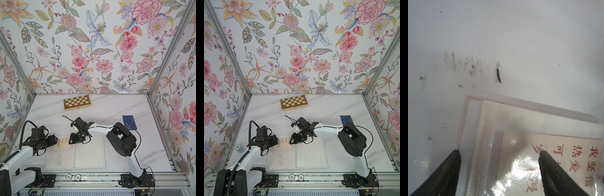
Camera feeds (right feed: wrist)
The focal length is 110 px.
From the viewpoint of this photo, the album at (550, 125) is 12.2 cm away.
With the gripper as reference, the album at (550, 125) sits to the right.
